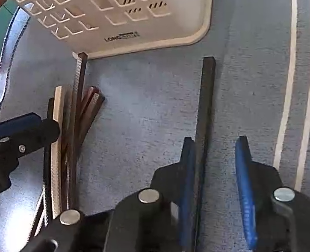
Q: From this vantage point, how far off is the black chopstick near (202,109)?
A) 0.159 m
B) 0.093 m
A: A) 0.159 m
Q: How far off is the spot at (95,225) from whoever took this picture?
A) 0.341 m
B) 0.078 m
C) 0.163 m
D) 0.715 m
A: B) 0.078 m
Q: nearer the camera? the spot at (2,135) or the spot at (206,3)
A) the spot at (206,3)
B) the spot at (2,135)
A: B) the spot at (2,135)
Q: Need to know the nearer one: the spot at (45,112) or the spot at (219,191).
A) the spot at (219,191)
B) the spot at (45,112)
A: A) the spot at (219,191)
